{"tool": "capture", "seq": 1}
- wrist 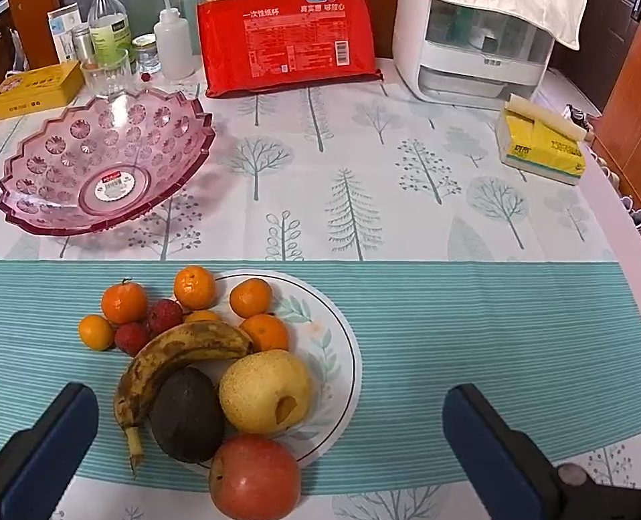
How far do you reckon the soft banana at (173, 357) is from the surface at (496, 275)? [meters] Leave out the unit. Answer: 0.347
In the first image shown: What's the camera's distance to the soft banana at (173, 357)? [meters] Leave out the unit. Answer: 0.307
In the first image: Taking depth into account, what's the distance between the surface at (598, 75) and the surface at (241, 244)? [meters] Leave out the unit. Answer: 3.156
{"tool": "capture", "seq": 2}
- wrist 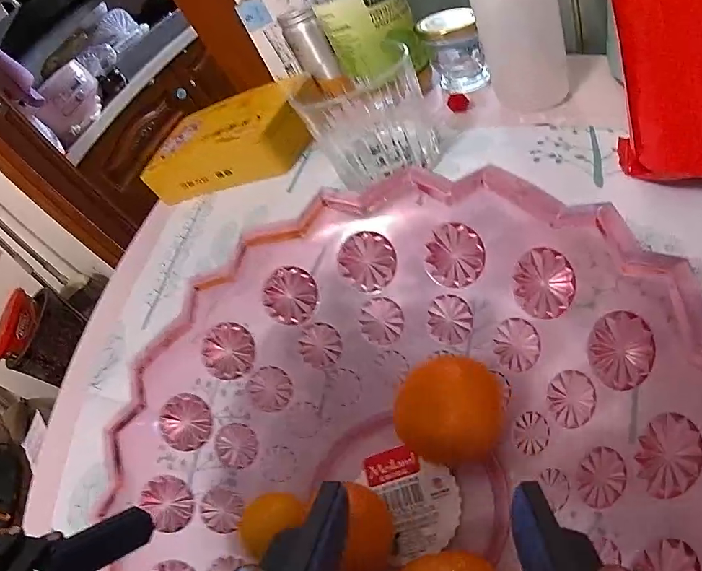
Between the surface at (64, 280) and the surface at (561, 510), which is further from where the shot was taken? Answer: surface at (64, 280)
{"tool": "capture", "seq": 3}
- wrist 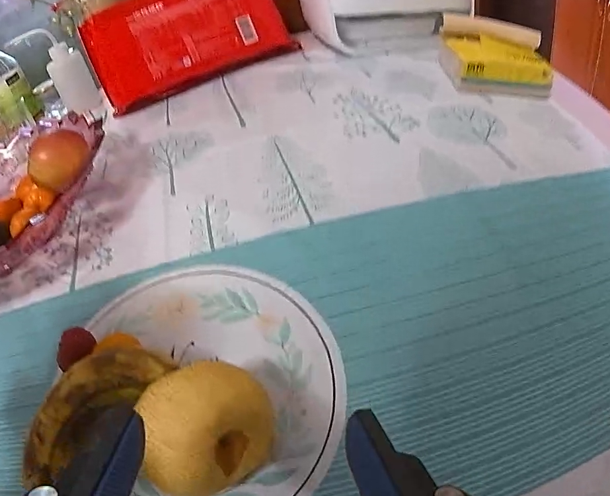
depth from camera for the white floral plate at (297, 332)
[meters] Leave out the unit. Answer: 0.253
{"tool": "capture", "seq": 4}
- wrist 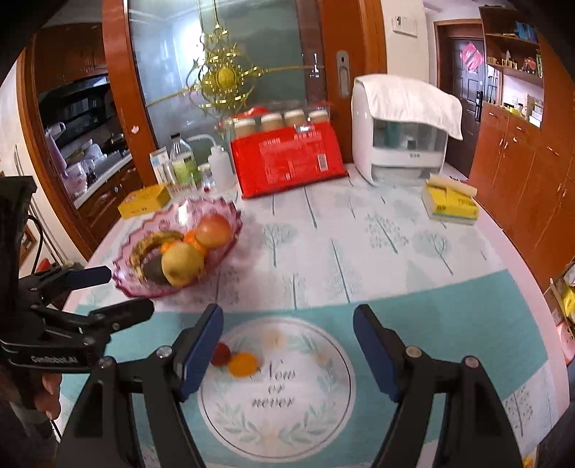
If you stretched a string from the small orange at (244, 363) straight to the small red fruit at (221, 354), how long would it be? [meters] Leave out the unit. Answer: 0.034
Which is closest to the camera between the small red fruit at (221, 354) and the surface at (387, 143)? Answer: small red fruit at (221, 354)
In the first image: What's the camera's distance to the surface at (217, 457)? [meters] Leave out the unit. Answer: 0.260
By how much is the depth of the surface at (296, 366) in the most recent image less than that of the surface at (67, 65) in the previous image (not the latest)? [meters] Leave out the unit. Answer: 0.268
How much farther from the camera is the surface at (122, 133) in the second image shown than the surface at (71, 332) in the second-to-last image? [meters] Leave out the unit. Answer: 0.887
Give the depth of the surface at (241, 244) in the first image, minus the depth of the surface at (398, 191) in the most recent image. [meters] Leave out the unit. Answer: -0.105
